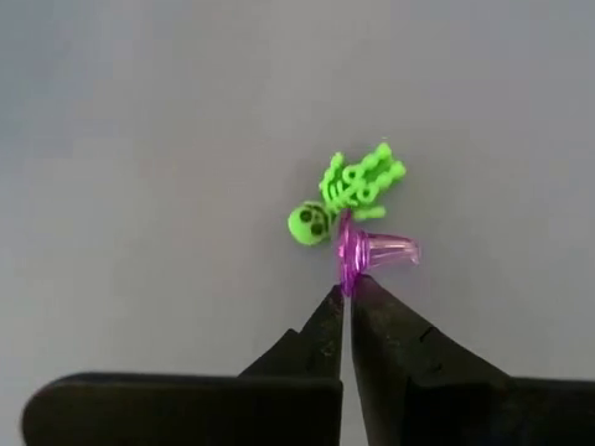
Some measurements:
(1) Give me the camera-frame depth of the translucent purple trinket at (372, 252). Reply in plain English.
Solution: Somewhere near 11.2cm.
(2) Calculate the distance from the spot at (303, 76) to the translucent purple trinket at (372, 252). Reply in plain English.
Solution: roughly 5.4cm
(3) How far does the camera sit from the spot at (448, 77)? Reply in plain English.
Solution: Approximately 11.4cm.
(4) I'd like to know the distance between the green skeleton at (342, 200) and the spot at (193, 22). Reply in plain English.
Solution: Somewhere around 7.0cm.
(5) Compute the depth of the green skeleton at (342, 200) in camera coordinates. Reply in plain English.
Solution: Somewhere near 10.5cm.
